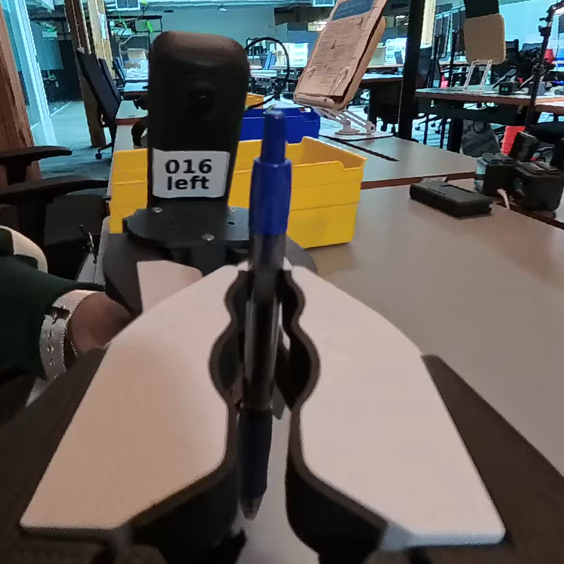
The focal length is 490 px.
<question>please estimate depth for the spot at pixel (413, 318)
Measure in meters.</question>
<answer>The depth is 0.431 meters.</answer>
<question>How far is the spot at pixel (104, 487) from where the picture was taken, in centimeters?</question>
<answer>Depth: 6.7 centimeters.</answer>
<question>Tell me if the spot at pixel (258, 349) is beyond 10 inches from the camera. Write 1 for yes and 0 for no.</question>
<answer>0</answer>
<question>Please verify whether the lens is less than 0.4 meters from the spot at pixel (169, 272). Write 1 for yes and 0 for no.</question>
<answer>1</answer>
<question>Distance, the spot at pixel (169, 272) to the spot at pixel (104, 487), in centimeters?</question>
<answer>I get 14.2 centimeters.</answer>
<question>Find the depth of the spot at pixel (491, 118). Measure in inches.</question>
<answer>I'd estimate 103.5 inches.</answer>
